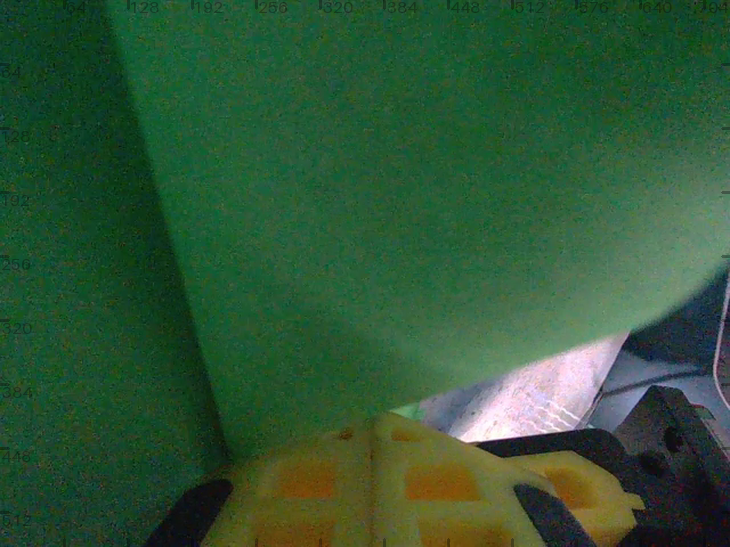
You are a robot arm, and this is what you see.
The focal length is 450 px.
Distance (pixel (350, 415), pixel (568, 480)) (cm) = 6.3
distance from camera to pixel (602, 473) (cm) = 10.8
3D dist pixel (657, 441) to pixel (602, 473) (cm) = 2.7
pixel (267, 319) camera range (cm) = 6.4
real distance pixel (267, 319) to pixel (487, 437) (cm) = 16.5
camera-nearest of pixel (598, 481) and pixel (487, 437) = pixel (598, 481)
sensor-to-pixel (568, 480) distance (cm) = 10.9
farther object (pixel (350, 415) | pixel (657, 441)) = pixel (657, 441)
